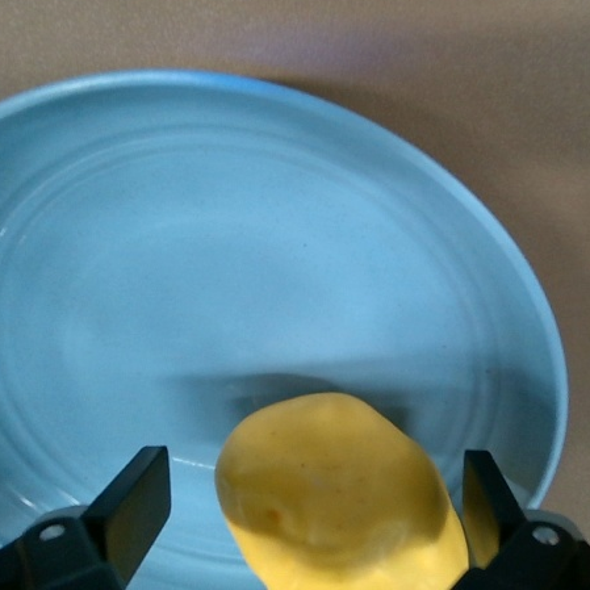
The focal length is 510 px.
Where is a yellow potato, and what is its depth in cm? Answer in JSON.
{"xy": [334, 503], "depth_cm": 13.4}
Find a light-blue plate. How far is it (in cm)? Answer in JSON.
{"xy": [174, 251], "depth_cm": 15.1}
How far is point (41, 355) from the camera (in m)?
0.167
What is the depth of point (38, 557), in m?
0.099
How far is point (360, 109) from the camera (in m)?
0.134
